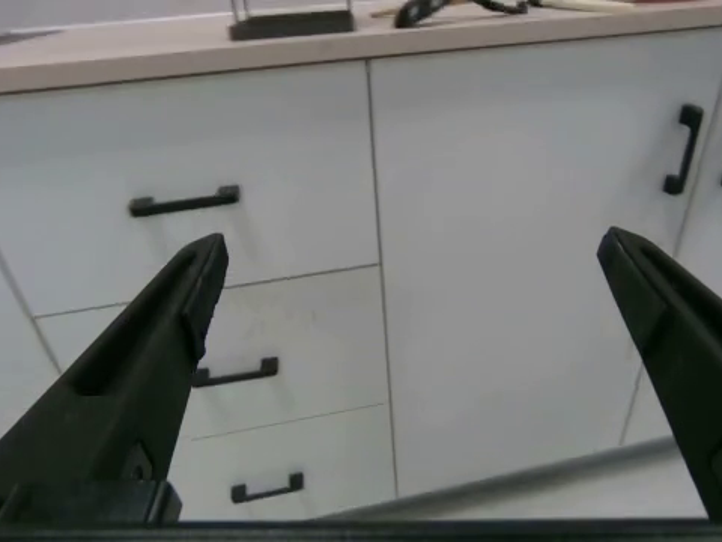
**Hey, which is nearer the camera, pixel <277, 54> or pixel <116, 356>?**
Pixel <116, 356>.

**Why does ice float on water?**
Ice is less dense than liquid water because water expands as it freezes.

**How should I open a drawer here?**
Grip its handle and pull it straight out, slowly and evenly.

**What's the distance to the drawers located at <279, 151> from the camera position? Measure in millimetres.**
Approximately 488 mm.

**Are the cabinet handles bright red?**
No, they're black.

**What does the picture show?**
A gripper's two dark fingers frame white cabinets and drawers with black handles, under a pale countertop with a few items on it.

